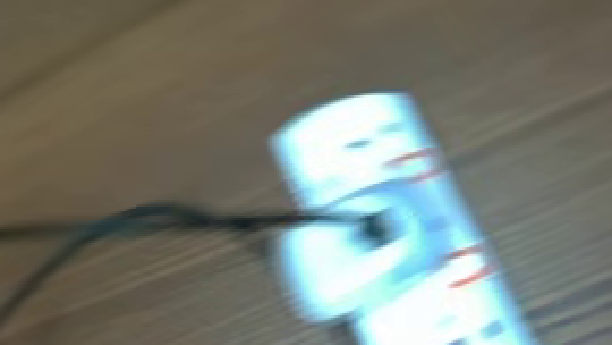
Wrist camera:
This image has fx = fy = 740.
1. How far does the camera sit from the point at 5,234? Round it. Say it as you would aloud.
Eighteen inches.
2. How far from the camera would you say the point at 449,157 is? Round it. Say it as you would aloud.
Fifteen inches.
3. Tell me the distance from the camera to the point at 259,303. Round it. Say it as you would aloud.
Fifteen inches.
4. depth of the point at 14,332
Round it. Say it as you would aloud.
Seventeen inches.
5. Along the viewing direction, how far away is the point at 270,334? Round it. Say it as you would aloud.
Fifteen inches.
